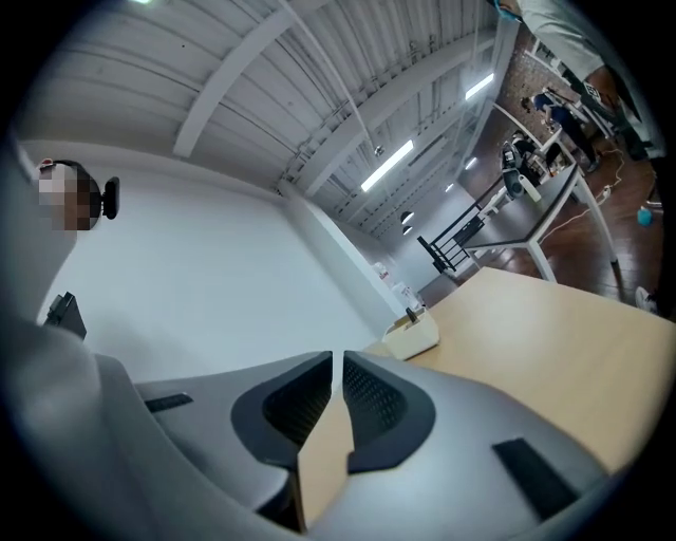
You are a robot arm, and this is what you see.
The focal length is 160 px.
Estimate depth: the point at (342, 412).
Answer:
18.2 in from the camera.
